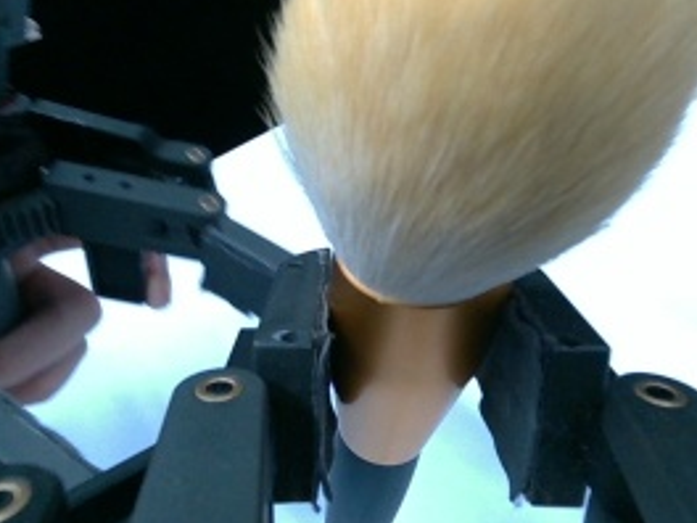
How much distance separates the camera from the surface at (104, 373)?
about 12.7 in
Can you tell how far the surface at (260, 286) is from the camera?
about 6.0 in
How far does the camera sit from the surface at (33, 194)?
about 6.1 in
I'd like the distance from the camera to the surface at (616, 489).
about 2.6 in
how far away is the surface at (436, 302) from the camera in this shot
about 2.9 in
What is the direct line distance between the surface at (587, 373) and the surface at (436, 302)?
about 0.8 in
